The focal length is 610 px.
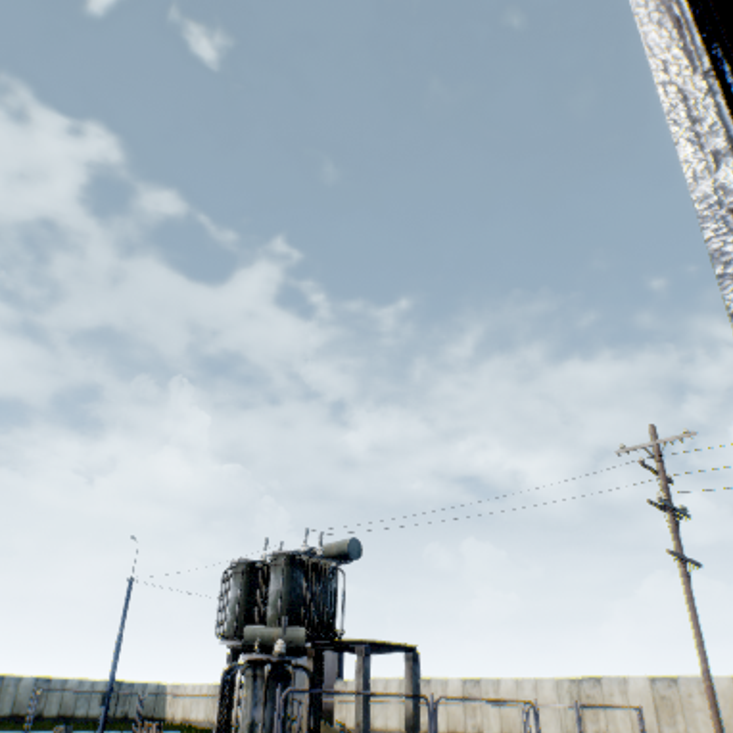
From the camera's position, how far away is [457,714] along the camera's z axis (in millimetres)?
35728

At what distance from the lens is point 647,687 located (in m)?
29.4

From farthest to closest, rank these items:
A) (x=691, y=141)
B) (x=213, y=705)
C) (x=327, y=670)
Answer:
(x=213, y=705)
(x=327, y=670)
(x=691, y=141)

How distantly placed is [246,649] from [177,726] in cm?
4207

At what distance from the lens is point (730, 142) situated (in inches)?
94.4

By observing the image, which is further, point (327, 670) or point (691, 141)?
point (327, 670)

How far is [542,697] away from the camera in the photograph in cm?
3272

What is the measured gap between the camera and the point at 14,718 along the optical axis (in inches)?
1893

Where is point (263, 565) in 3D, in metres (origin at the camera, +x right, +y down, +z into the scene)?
(-3.66, 7.06, 21.77)

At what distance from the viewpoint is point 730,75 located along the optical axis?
3.97 m

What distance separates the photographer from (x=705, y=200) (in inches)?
93.8

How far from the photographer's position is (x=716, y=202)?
2.35 metres

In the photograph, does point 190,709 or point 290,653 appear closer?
point 290,653

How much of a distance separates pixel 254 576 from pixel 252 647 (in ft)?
18.9

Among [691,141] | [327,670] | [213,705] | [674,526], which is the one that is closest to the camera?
[691,141]

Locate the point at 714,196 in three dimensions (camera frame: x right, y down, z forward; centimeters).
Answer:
(133, -65, 236)

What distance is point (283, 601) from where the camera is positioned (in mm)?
20703

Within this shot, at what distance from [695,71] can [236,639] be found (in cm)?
2276

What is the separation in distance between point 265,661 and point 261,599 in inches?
304

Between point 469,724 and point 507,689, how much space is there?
3247 millimetres

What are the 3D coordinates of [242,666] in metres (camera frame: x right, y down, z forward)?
(-3.06, 7.42, 15.15)

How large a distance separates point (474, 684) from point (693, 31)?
38.8 metres
